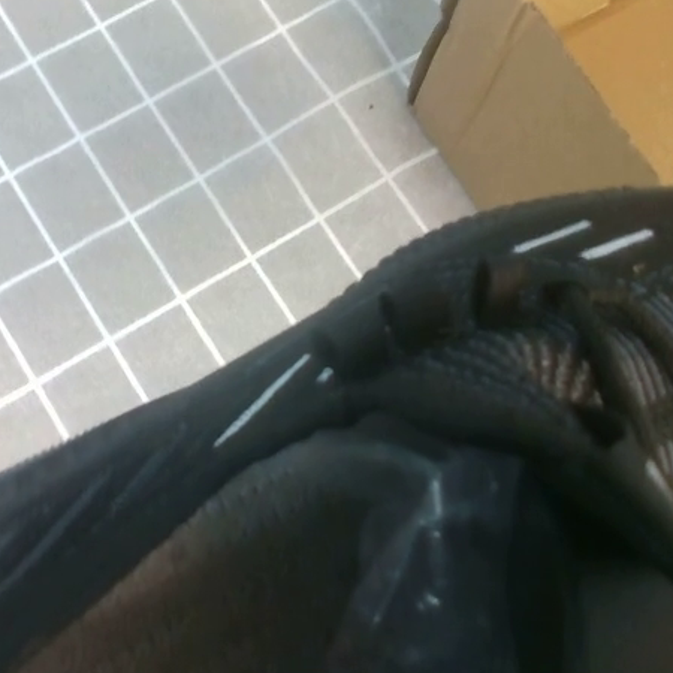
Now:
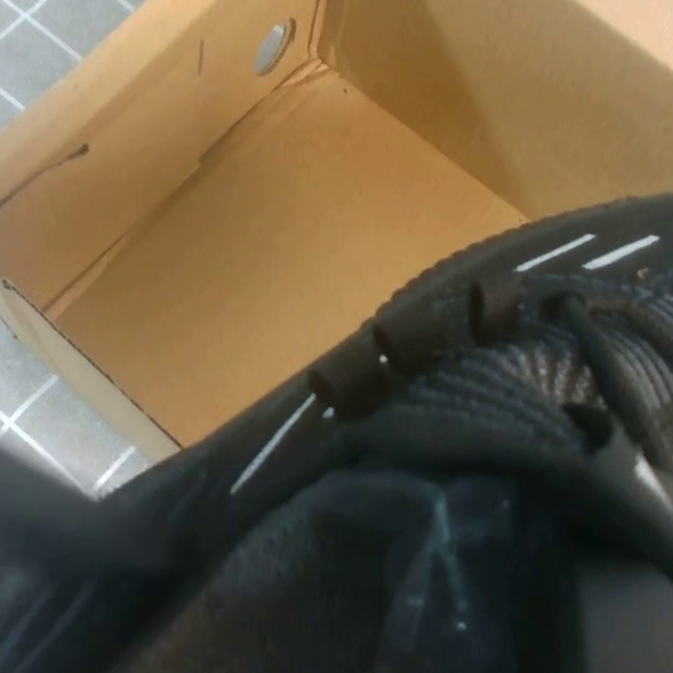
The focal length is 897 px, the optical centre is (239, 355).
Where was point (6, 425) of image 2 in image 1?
[384, 178]
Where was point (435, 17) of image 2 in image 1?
out of view
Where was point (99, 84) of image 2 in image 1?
out of view
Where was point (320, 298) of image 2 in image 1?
out of view
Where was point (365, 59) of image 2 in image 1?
out of view
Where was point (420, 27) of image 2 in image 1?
out of view
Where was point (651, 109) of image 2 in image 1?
out of view
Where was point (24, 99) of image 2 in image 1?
out of view
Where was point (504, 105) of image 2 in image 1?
out of view
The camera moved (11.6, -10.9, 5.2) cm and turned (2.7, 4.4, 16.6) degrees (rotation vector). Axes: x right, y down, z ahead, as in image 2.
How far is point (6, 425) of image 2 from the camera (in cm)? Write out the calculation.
Same point in image 1: (384, 178)
Lens distortion: small
With the camera's turn undone = (384, 178) rotated by (-2.7, -4.4, -16.6) degrees = (265, 199)
Parallax in x = 265 - 6 = 259 px
Pixels from centre = 265 - 239 = 26 px
Depth = (focal length * move right - pixels from centre * move ahead) / parallax = (897 * 11.6 - 26 * 5.2) / 259 = (10405.2 - 135.2) / 259 = 10270 / 259 = 39.7 cm
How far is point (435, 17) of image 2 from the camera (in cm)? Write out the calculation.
Same point in image 1: out of view, so can't triangulate
Depth: about 37.2 cm
